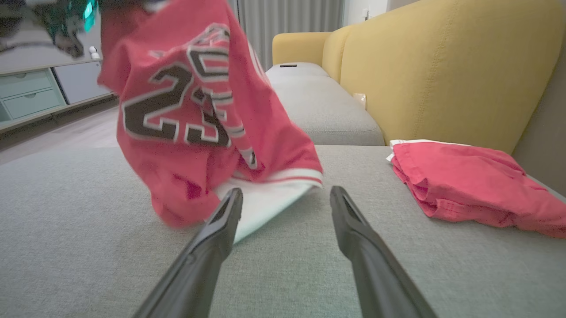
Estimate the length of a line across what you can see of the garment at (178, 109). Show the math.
True size: about 14.0 cm
Endpoints: (117, 130), (268, 81)
Size in pixels = sqrt((268 - 117)^2 + (130 - 81)^2) = 159 px
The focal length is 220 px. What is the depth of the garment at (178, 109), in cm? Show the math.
Distance = focal length * true size / size in pixels = 220 * 14.0 / 159 = 19.4 cm
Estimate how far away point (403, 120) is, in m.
0.581
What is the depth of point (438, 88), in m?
0.491
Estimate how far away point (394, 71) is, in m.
0.635
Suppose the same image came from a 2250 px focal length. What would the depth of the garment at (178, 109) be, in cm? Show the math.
Distance = focal length * true size / size in pixels = 2250 * 14.0 / 159 = 198.1 cm
